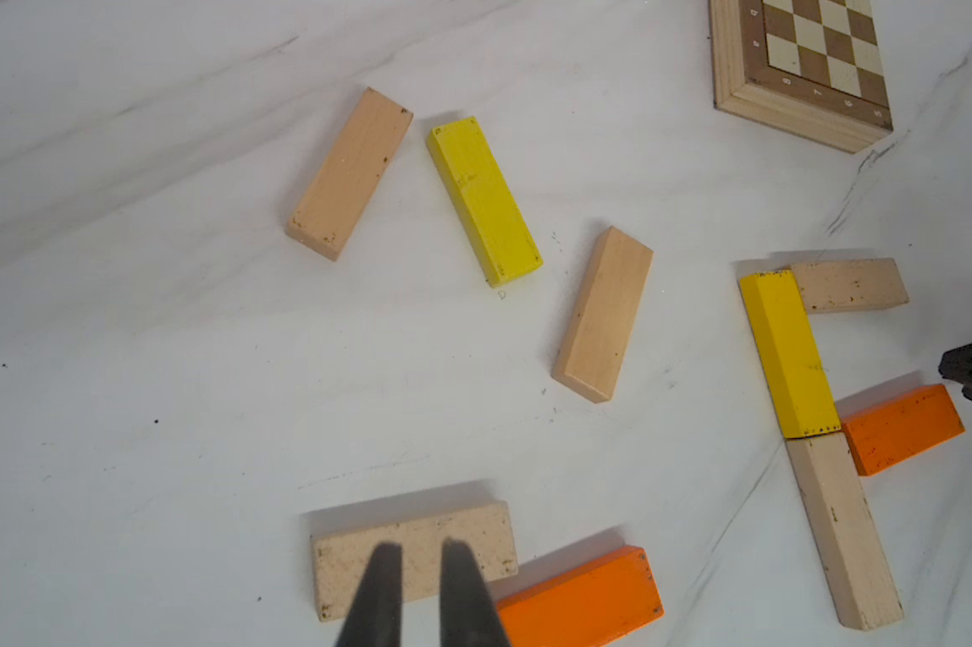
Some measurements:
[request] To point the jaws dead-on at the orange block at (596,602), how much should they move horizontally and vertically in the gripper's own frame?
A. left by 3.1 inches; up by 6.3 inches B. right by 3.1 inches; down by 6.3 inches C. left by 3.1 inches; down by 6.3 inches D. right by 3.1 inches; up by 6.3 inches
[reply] B
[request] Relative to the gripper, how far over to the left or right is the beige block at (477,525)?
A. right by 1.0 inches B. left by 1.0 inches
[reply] A
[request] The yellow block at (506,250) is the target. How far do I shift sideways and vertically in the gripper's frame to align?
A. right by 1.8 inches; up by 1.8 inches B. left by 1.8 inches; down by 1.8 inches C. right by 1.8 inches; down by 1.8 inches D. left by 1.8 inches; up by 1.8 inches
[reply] C
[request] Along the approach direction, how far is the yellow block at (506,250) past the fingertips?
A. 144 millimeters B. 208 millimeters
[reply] B
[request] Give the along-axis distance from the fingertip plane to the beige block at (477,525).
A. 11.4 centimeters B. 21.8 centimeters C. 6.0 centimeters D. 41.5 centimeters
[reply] A
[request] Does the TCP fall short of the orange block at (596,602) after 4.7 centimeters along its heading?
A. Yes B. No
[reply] A
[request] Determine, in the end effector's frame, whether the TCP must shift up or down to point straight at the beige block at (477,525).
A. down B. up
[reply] A
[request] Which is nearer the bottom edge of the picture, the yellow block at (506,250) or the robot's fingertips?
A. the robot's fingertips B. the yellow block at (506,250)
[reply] A
